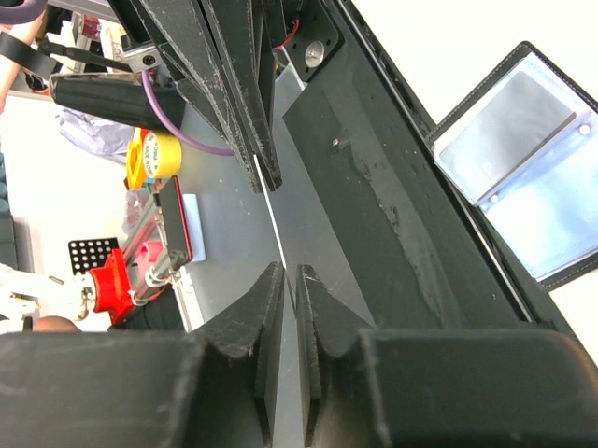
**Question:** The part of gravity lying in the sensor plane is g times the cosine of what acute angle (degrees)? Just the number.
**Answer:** 42

